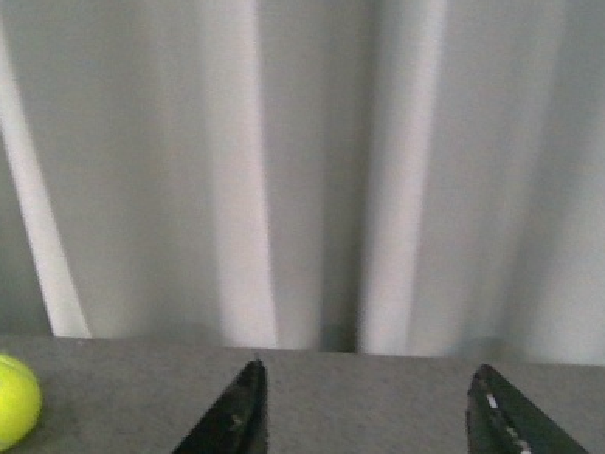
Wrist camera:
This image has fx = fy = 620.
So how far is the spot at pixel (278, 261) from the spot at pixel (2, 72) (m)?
0.231 meters

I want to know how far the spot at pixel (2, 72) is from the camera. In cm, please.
40.5 centimeters

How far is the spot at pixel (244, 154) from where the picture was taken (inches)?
17.0 inches

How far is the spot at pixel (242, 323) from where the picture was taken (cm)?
53.3 centimeters

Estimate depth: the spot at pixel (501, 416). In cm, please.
8.3 centimeters

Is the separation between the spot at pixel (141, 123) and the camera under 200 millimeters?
No

